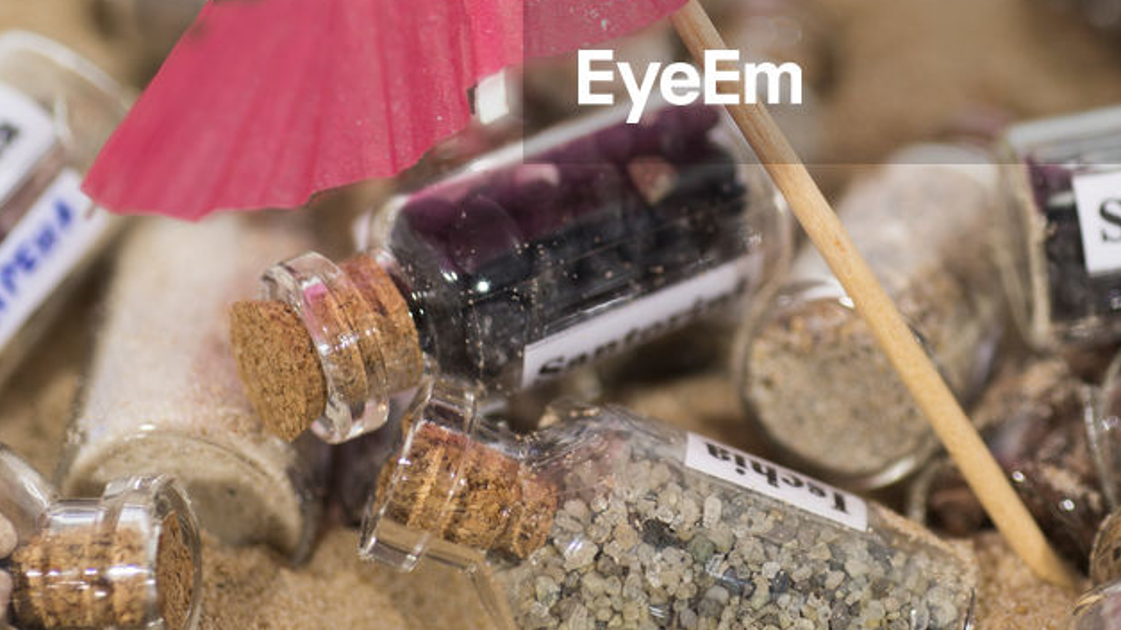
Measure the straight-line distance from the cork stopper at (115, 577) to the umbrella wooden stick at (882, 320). 6 cm.
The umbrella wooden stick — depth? 17 cm.
